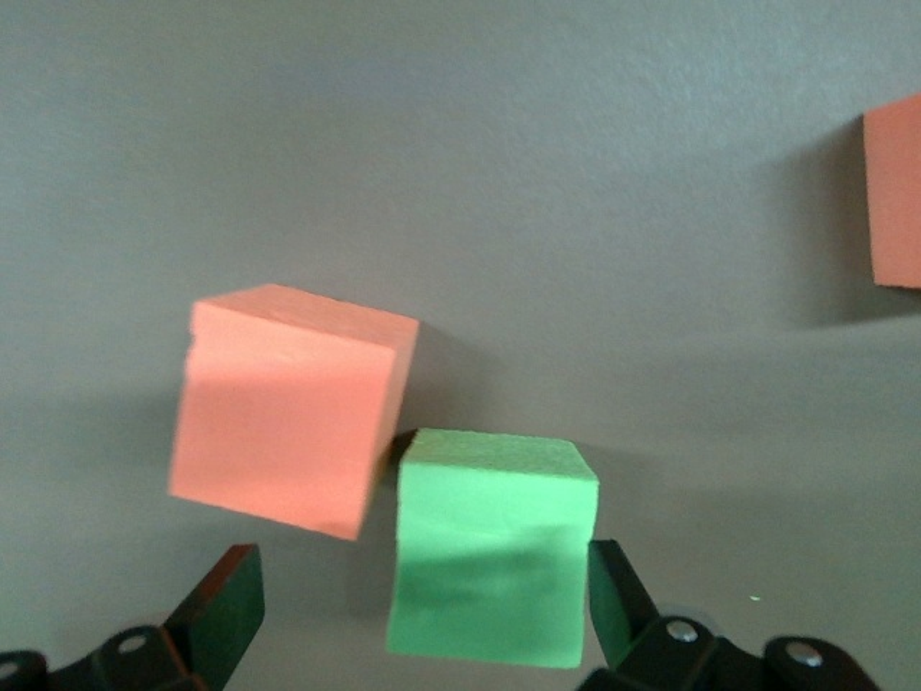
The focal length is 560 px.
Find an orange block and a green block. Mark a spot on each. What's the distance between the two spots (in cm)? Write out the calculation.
Orange block: pixel (292, 396), depth ≈ 16.1 cm
Green block: pixel (497, 507), depth ≈ 16.4 cm
Offset across the image ≈ 6.8 cm
Depth offset = 16.4 − 16.1 = 0.3 cm
Distance = √(offset across the image² + depth offset²) = √(6.8² + 0.3²) = 6.8 cm
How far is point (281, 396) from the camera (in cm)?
16.1
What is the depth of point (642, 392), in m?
0.217
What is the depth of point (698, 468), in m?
0.220
